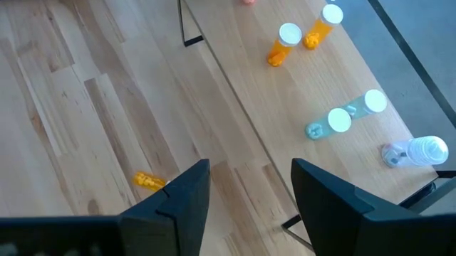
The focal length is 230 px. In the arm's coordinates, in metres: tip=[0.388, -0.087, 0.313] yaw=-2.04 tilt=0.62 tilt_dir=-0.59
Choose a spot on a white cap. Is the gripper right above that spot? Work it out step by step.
White cap: at (290, 33)
Where the gripper would land: (222, 181)
Gap right in the image ≈ 0.064 m
Gap up in the image ≈ 0.158 m
Image right, in the arm's axes = (cos(yaw), sin(yaw)) = (cos(-2.04), sin(-2.04)) = (-0.452, -0.892)
Image up, in the arm's axes = (-sin(yaw), cos(yaw)) = (0.892, -0.452)
Move = gap right · image right + gap up · image up = 0.064 · (-0.452, -0.892) + 0.158 · (0.892, -0.452) = (0.112, -0.129) m
Goal = tip + move = (0.388, -0.087) + (0.112, -0.129) = (0.500, -0.216) m
Length of the move = √(0.112² + (-0.129)²) = 0.171 m
Lined up (within 0.02 m)? 0.171 ≥ 0.02, so no
